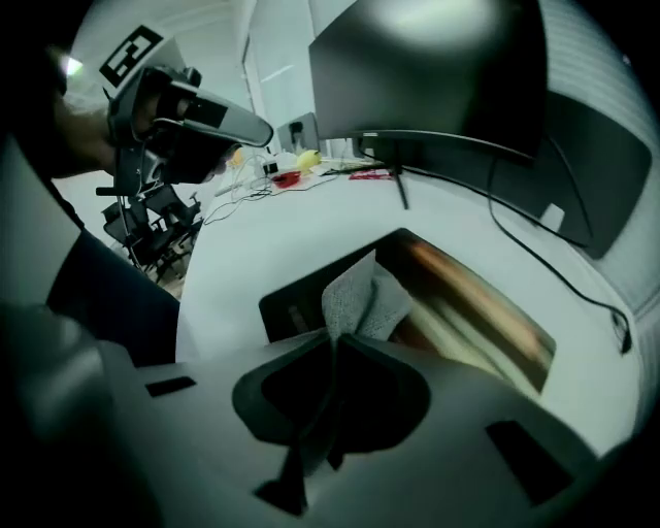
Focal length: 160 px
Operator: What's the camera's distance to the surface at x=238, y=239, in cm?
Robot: Approximately 26.4 cm.
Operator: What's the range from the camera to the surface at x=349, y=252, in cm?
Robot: That's 19.2 cm.
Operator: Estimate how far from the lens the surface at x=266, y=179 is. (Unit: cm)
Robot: I'd say 47.6 cm.
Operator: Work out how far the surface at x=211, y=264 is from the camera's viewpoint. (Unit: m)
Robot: Its depth is about 0.225 m.
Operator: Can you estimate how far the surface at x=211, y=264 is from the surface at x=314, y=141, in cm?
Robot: Looks like 86.5 cm.
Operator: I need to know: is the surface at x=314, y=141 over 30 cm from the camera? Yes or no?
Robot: Yes.
